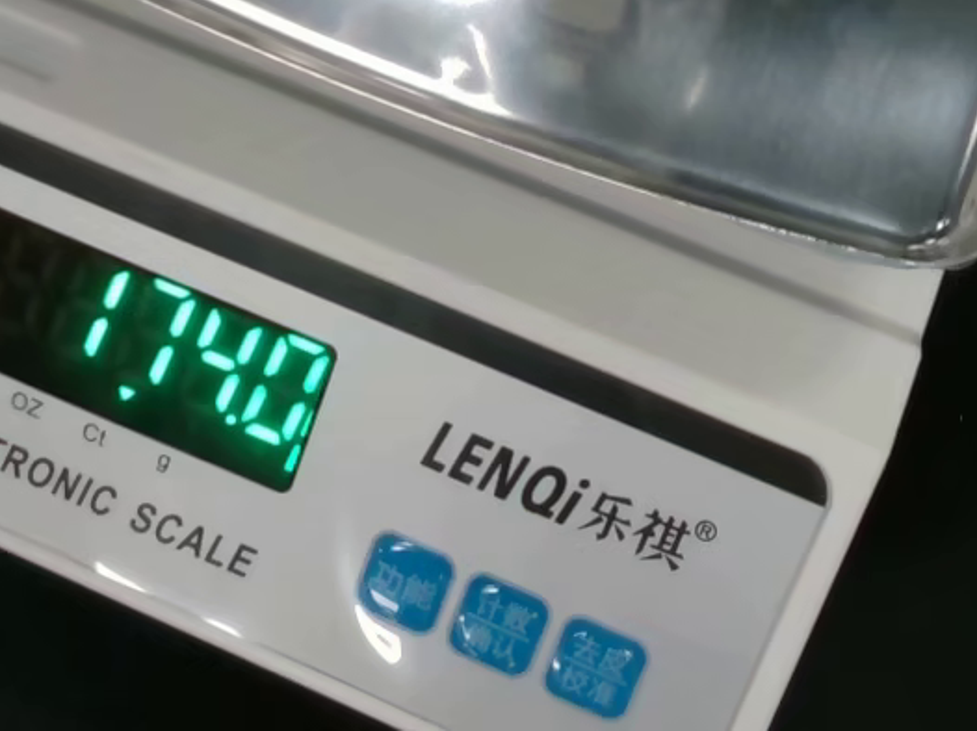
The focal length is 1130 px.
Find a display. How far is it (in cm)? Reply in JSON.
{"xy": [208, 368], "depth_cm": 18.1}
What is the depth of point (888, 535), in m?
0.221
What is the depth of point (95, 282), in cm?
18.2
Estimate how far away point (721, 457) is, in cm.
16.9
